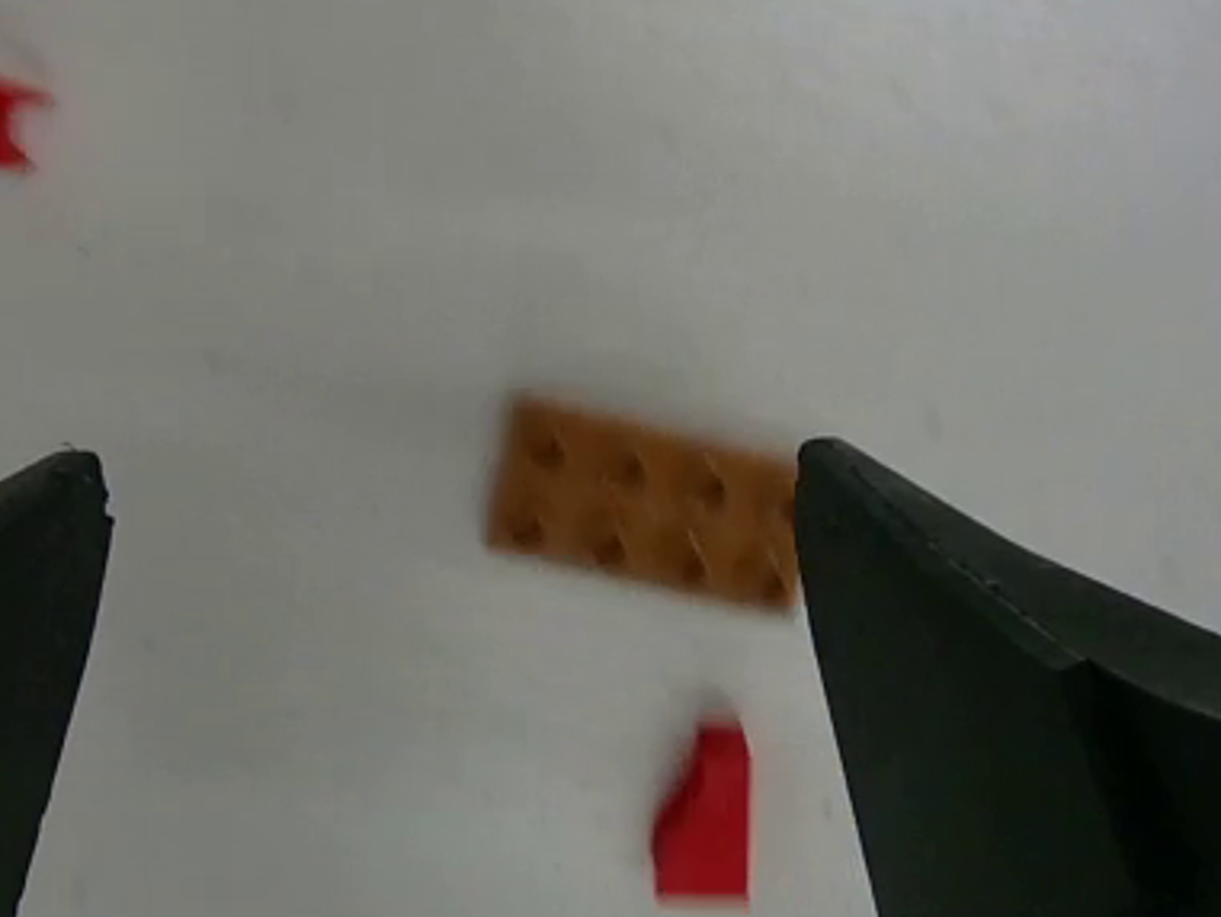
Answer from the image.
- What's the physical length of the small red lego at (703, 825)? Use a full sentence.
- Judging from the image, the small red lego at (703, 825) is about 1.3 in long.
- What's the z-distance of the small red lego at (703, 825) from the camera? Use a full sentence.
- Measured from the camera, the small red lego at (703, 825) is 10.0 in away.
